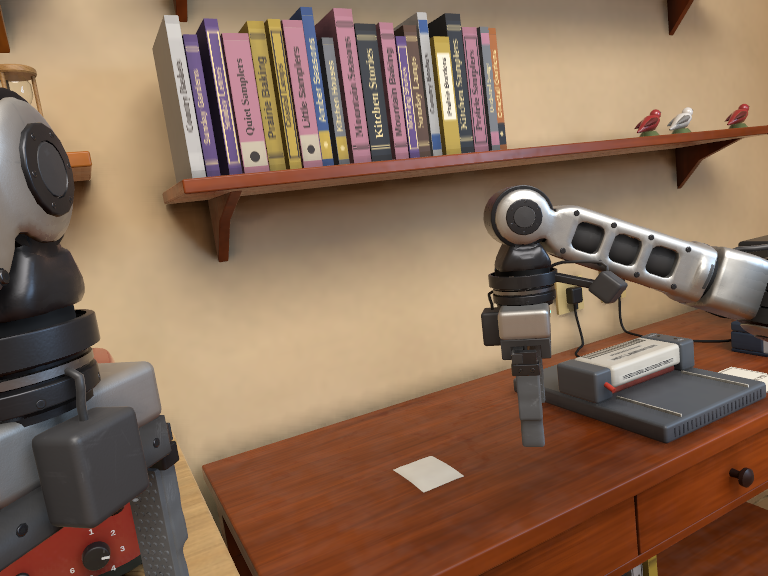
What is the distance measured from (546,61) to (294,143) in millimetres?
757

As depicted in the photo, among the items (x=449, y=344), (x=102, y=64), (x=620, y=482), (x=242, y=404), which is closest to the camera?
(x=620, y=482)

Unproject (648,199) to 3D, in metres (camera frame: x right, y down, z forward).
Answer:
(0.696, -0.233, 1.494)

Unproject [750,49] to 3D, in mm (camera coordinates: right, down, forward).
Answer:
(1068, -695, 1654)

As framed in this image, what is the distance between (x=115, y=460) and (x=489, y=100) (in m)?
0.913

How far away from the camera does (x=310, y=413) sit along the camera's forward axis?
3.572 ft

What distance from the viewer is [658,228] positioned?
1.520 m

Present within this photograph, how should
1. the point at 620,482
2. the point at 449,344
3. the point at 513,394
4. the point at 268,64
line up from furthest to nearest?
1. the point at 449,344
2. the point at 513,394
3. the point at 268,64
4. the point at 620,482

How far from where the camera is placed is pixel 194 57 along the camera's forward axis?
0.764 metres

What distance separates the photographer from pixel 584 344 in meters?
1.420

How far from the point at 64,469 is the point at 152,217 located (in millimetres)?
801

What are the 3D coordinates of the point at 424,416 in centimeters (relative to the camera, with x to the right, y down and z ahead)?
(7.7, 24.3, 107.3)

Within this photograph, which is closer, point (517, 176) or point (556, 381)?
point (556, 381)

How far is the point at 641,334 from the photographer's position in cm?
142.2

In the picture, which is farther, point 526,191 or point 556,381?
point 556,381

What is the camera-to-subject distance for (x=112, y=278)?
2.996 feet

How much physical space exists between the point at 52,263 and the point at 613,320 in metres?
1.442

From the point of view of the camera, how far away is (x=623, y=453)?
0.831 m

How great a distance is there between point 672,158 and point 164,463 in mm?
1587

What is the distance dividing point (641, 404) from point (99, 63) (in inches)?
39.91

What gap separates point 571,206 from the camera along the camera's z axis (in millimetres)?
554

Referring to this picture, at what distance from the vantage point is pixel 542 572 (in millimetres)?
716
